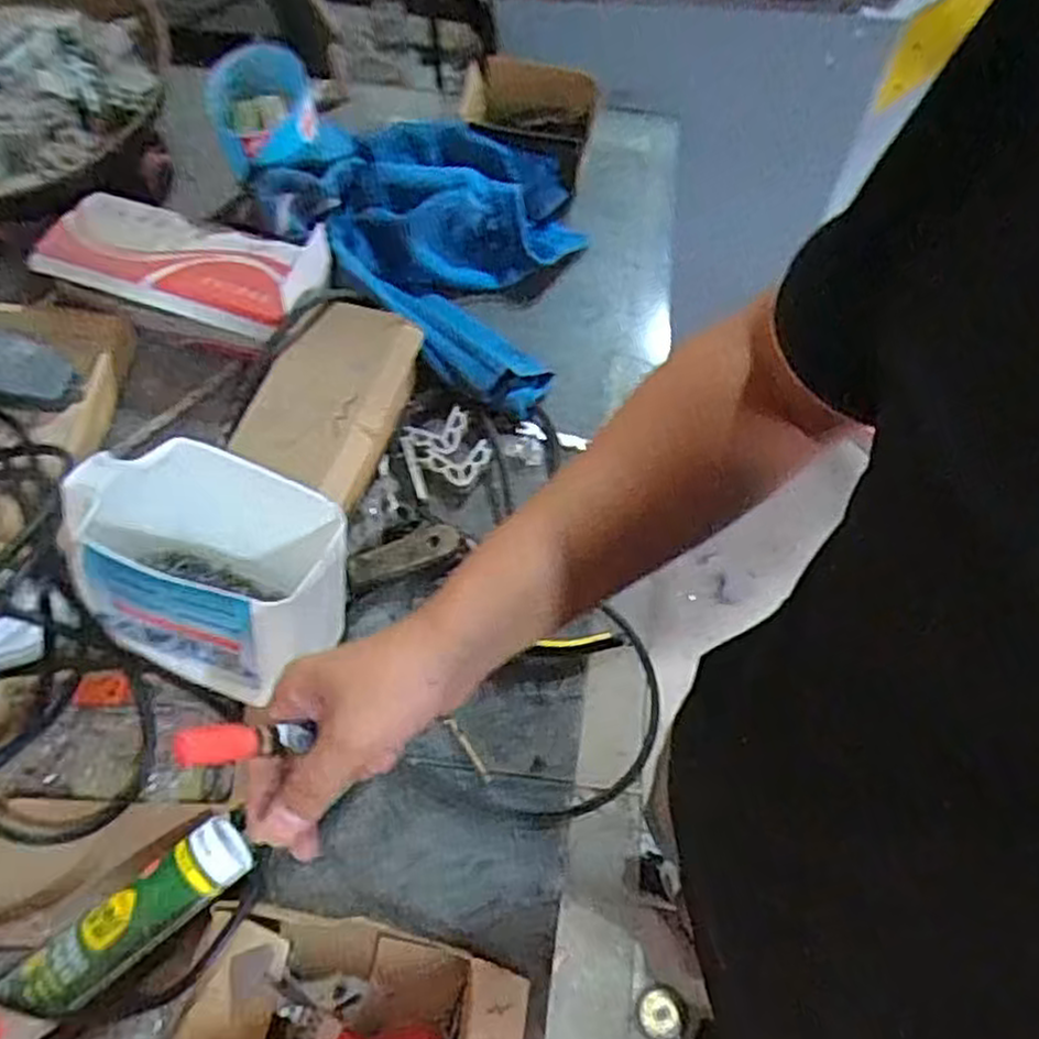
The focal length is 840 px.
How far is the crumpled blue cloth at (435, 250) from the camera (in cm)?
84.0
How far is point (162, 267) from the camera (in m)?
0.766
